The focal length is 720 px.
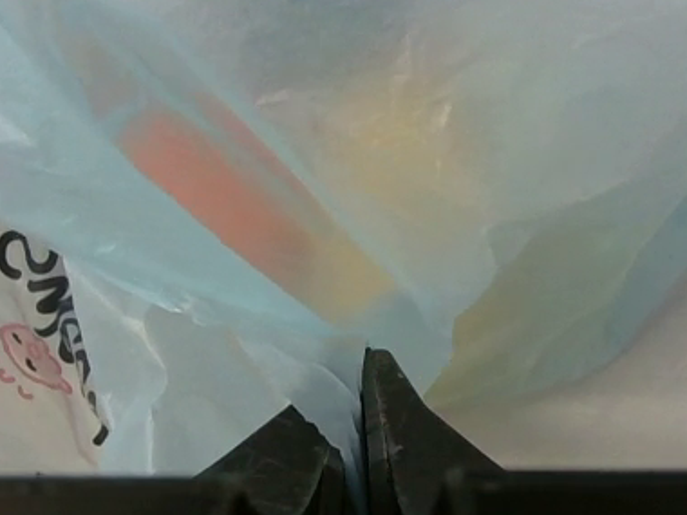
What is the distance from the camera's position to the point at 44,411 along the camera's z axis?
23.1 cm

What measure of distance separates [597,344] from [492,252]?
0.181 feet

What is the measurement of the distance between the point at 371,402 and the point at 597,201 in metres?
0.14

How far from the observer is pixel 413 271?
0.720 feet

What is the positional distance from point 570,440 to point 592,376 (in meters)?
0.02

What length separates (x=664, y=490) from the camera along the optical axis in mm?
32

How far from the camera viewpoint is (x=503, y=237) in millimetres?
225

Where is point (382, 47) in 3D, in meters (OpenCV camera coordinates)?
(0.014, -0.072, 0.246)

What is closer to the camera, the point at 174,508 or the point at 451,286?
the point at 174,508

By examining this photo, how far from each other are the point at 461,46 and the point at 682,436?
15.1 centimetres

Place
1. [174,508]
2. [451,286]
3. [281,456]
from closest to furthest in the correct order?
[174,508]
[281,456]
[451,286]

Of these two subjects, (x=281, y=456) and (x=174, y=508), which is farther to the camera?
(x=281, y=456)

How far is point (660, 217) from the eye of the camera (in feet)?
0.75

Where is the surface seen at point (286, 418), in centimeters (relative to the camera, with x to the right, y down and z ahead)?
(-0.8, 2.3, 10.0)

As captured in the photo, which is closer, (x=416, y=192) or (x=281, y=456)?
(x=281, y=456)

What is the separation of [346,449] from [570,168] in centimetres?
15.9

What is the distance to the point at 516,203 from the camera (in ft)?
0.74

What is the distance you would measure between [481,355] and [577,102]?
0.289 ft

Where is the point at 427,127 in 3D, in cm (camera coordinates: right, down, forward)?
(2.8, -4.4, 24.0)

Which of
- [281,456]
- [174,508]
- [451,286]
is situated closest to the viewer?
[174,508]

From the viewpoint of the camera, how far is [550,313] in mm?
236

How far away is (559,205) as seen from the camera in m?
0.22

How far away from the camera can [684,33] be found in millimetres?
225
